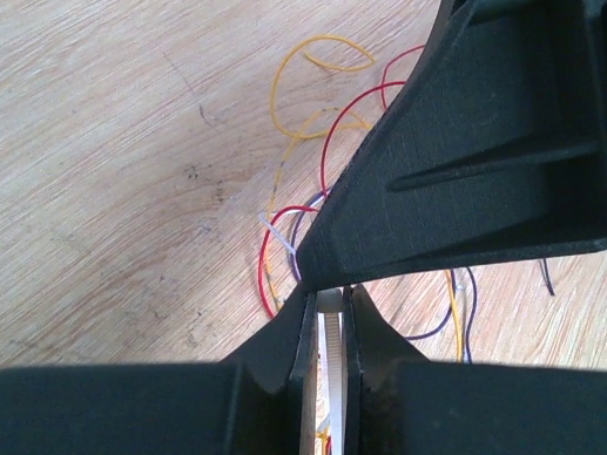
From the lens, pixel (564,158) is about 11 cm away.
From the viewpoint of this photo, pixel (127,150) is 26 cm away.
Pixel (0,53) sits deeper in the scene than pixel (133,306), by 4 cm.
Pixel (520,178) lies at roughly 11 cm from the camera.
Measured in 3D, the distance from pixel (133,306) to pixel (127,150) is 9 cm.
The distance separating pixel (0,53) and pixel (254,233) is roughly 17 cm.
